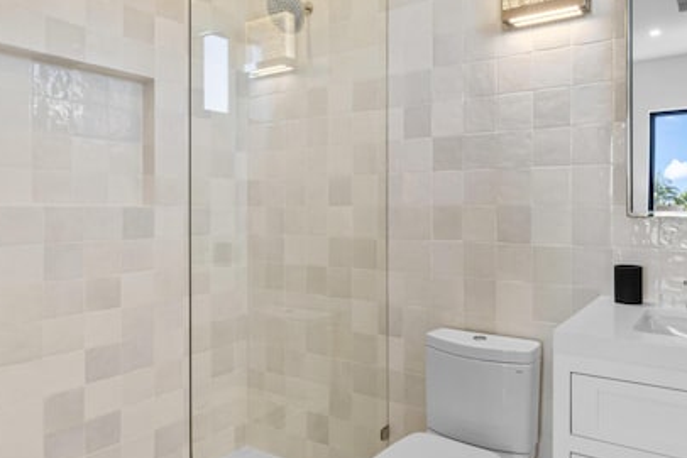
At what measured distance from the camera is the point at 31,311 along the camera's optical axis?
185cm

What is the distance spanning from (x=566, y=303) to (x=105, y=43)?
6.14 feet

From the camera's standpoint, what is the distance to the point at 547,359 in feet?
5.08

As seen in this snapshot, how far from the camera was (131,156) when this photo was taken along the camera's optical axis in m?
2.10

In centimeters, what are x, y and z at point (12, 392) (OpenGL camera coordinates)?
(-104, -52, -181)

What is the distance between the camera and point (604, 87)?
1.41 m

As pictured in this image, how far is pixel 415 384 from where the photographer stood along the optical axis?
6.14 feet

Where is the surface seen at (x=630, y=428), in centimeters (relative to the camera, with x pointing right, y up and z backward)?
(62, -43, -100)

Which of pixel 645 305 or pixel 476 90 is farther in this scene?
pixel 476 90

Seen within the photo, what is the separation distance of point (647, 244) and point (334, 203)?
1036mm

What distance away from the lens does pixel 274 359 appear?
1.67 metres

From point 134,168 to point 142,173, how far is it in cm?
4

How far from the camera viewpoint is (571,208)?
1.49m

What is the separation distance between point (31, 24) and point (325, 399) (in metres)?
1.59

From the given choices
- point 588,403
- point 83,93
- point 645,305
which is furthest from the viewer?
point 83,93

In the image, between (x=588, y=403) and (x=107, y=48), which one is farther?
(x=107, y=48)

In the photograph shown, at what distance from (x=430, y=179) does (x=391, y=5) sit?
0.71 m

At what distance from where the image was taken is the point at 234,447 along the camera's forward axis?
1.51 metres

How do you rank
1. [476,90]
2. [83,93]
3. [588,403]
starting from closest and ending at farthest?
[588,403] < [476,90] < [83,93]

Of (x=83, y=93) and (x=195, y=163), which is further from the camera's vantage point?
(x=83, y=93)

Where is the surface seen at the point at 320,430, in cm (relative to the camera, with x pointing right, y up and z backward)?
(-6, -70, -180)

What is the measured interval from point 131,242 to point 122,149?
0.36 m

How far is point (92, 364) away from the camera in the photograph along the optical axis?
1.99 meters
